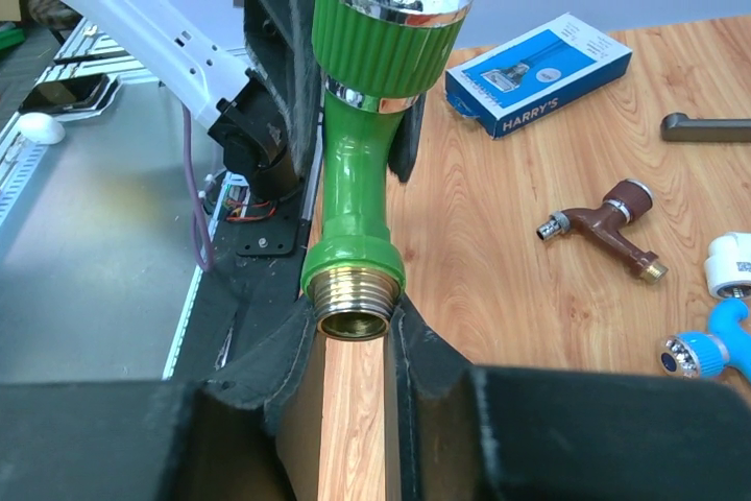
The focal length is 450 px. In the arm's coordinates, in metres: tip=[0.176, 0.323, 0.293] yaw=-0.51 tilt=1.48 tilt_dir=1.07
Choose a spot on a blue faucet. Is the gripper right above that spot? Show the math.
Blue faucet: pixel (700, 354)
Where the gripper would land: (335, 302)
Offset right in the picture ~ 0.236 m
Offset up in the picture ~ 0.054 m, ignoring height (the point only appears below the landing spot because of the viewpoint)
Picture right, in the arm's axes = (cos(yaw), sin(yaw)) = (cos(-0.51), sin(-0.51)) = (0.873, -0.488)
Picture up, in the arm's axes = (-sin(yaw), cos(yaw)) = (0.488, 0.873)
Move = offset right * picture right + offset up * picture up = 0.236 * (0.873, -0.488) + 0.054 * (0.488, 0.873) = (0.232, -0.068) m
Goal = tip + move = (0.176, 0.323) + (0.232, -0.068) = (0.408, 0.255) m
Length of the move = sqrt(0.232**2 + (-0.068)**2) = 0.242 m
Lined up (within 0.02 m)? 0.242 >= 0.02, so no
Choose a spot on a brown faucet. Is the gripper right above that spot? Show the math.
Brown faucet: pixel (599, 223)
Where the gripper would land: (335, 302)
Offset right in the picture ~ 0.206 m
Offset up in the picture ~ 0.191 m
Picture right, in the arm's axes = (cos(yaw), sin(yaw)) = (cos(-0.51), sin(-0.51)) = (0.873, -0.488)
Picture up, in the arm's axes = (-sin(yaw), cos(yaw)) = (0.488, 0.873)
Move = offset right * picture right + offset up * picture up = 0.206 * (0.873, -0.488) + 0.191 * (0.488, 0.873) = (0.273, 0.066) m
Goal = tip + move = (0.176, 0.323) + (0.273, 0.066) = (0.449, 0.389) m
Length of the move = sqrt(0.273**2 + 0.066**2) = 0.281 m
Lined up (within 0.02 m)? 0.281 >= 0.02, so no
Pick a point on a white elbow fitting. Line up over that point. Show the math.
White elbow fitting: pixel (746, 253)
Where the gripper would land: (335, 302)
Offset right in the picture ~ 0.303 m
Offset up in the picture ~ 0.136 m
Picture right, in the arm's axes = (cos(yaw), sin(yaw)) = (cos(-0.51), sin(-0.51)) = (0.873, -0.488)
Picture up, in the arm's axes = (-sin(yaw), cos(yaw)) = (0.488, 0.873)
Move = offset right * picture right + offset up * picture up = 0.303 * (0.873, -0.488) + 0.136 * (0.488, 0.873) = (0.331, -0.029) m
Goal = tip + move = (0.176, 0.323) + (0.331, -0.029) = (0.507, 0.294) m
Length of the move = sqrt(0.331**2 + (-0.029)**2) = 0.332 m
Already lined up (within 0.02 m)? 0.332 >= 0.02, so no
